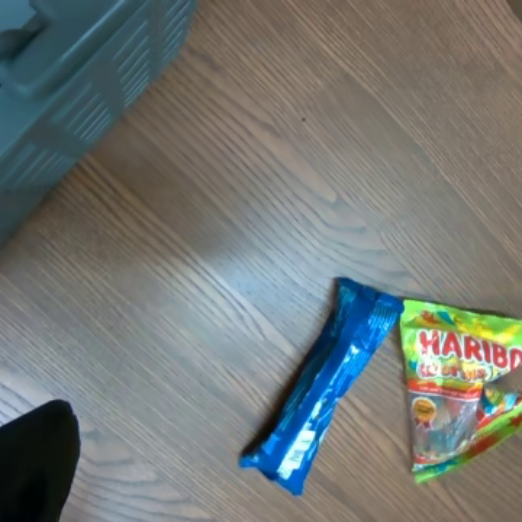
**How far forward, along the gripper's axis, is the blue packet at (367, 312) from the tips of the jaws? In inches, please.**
10 in.

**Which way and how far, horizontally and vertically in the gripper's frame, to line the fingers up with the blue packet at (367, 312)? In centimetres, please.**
Right by 4 cm, down by 14 cm.

